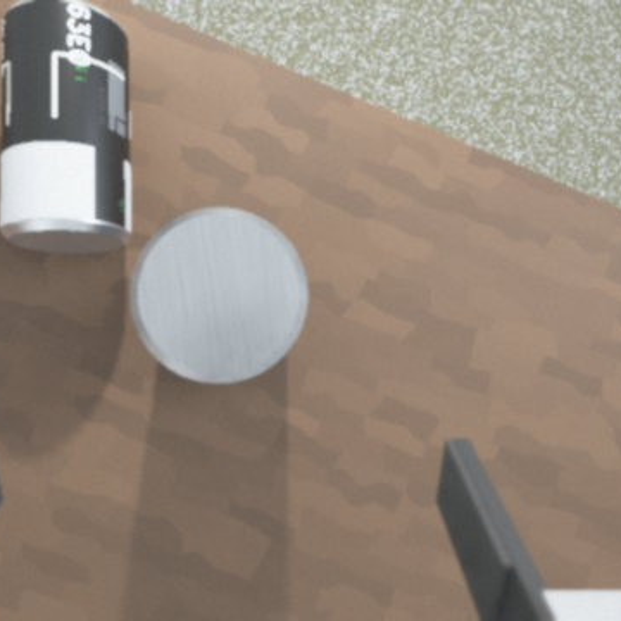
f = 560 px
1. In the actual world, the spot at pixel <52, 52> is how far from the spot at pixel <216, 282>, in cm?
15.4
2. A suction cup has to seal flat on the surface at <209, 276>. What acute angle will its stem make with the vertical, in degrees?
0
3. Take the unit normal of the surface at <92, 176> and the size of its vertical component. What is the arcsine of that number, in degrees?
53
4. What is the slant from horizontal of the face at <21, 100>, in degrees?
25
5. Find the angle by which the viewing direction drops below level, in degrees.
81
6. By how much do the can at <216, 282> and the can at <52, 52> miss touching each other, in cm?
3.0
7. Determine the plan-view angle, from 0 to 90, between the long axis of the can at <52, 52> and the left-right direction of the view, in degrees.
87
